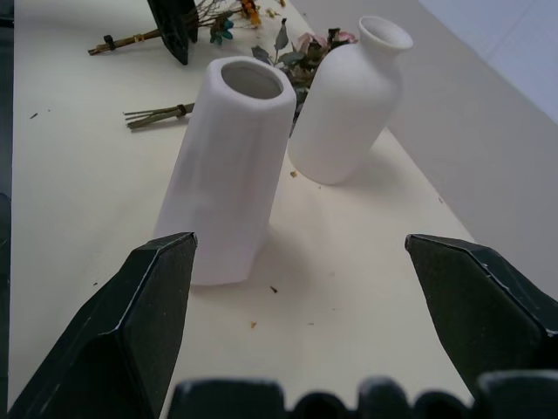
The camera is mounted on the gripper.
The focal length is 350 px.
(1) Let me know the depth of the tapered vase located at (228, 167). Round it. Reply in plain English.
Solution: The estimated depth of the tapered vase located at (228, 167) from the camera is 17 cm.
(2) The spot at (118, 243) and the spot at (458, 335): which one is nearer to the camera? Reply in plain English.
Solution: Weighing the spot at (118, 243) against the spot at (458, 335) for camera distance, the nearer is the spot at (458, 335).
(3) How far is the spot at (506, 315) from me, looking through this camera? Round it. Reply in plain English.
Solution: The z-distance from the camera to the spot at (506, 315) is 6 cm.
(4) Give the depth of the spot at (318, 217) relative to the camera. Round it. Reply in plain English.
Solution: The z-distance from the camera to the spot at (318, 217) is 32 cm.
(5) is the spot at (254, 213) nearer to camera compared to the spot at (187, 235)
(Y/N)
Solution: N
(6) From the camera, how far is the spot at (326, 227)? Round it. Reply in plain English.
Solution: The spot at (326, 227) appears at a camera distance of 31 cm.
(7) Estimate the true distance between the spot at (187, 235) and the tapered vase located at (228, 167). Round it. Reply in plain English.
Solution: The segment joining the spot at (187, 235) and the tapered vase located at (228, 167) has a length of 8 cm.
